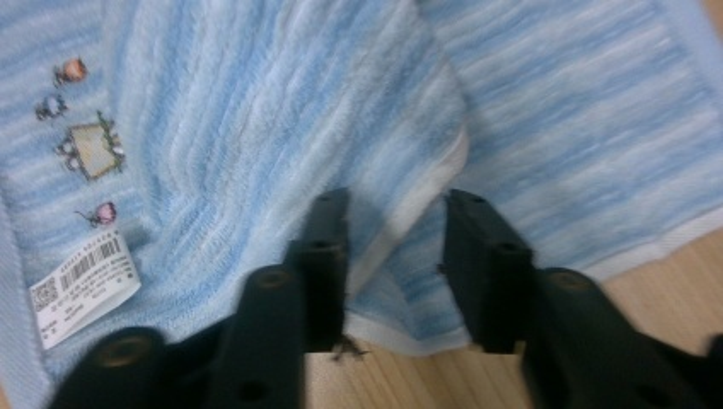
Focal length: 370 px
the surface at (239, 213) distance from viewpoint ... 5.0 inches
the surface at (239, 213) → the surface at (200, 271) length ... 1.1 inches
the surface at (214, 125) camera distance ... 5.1 inches
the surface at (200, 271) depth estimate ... 5.3 inches
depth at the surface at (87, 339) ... 5.9 inches
